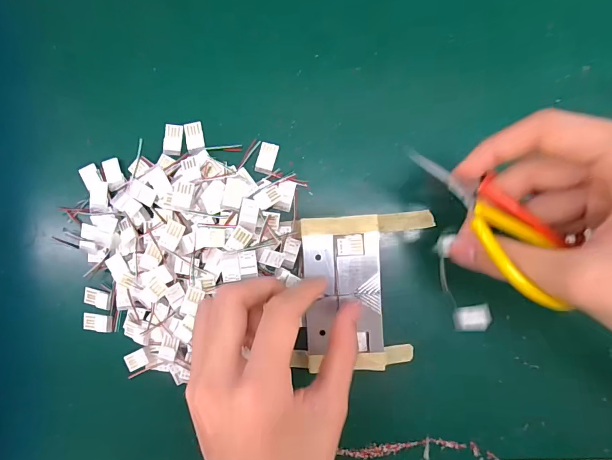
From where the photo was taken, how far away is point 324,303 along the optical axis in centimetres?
24.7

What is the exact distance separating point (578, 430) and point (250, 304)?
0.797ft

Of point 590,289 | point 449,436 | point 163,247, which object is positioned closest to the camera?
point 590,289

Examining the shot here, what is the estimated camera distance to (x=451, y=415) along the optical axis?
0.259 m

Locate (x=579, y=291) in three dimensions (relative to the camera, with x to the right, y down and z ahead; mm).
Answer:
(115, 27, 172)

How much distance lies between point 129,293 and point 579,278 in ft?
0.790

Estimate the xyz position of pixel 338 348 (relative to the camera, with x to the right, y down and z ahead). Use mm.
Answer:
(17, 66, 208)

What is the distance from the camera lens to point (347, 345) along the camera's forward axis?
0.691 feet

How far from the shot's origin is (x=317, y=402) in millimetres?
190

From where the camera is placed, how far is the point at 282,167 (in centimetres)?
26.0

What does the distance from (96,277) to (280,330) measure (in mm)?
146

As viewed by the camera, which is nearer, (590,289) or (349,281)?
(590,289)

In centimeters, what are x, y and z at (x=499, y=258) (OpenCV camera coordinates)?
(9.1, 1.5, 19.1)

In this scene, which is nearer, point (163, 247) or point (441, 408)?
point (163, 247)

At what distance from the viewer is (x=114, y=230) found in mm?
244

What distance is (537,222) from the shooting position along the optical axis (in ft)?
0.706

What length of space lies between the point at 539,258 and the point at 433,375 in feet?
0.369

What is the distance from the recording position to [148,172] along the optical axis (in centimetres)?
24.8

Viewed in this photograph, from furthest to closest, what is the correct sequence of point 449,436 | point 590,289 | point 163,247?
point 449,436, point 163,247, point 590,289

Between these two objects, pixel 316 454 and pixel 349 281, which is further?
pixel 349 281

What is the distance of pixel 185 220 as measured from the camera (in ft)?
0.798

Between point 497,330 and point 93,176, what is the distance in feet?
0.950

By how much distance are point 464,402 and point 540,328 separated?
0.230 feet
